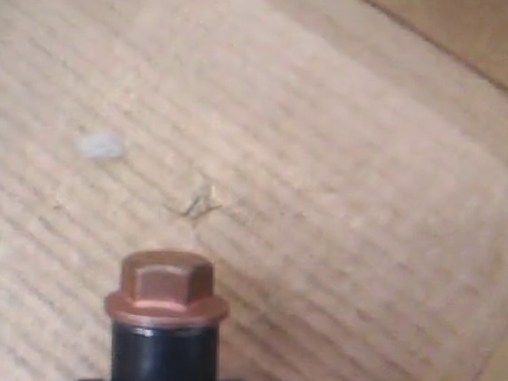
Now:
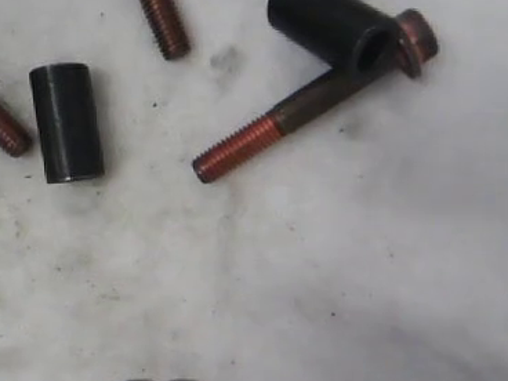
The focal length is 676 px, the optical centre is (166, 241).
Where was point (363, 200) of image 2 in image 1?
out of view
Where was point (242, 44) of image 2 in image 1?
out of view
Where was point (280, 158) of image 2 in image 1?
out of view
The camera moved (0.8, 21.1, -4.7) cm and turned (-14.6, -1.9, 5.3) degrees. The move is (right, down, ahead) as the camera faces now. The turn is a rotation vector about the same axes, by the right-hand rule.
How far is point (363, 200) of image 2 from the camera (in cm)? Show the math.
In image 1: out of view, so can't triangulate
Estimated depth: about 20.1 cm
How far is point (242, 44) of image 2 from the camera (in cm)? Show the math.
In image 1: out of view, so can't triangulate
Estimated depth: about 20.3 cm
